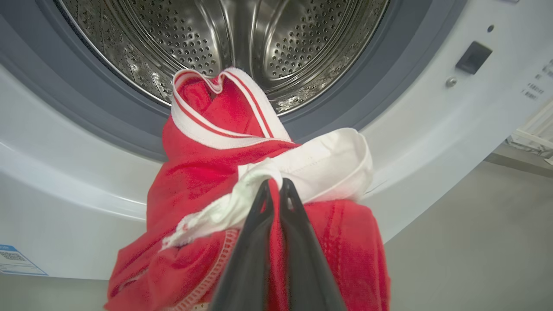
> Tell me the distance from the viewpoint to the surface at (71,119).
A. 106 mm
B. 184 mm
B
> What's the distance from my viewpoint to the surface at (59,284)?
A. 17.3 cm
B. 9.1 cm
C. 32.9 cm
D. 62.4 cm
C
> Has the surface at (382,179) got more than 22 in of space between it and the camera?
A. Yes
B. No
B
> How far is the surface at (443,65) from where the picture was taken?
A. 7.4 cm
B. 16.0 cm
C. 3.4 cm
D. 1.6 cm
B
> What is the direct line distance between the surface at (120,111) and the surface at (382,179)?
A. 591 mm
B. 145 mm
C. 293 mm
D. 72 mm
C
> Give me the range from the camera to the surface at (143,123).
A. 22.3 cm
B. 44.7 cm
A
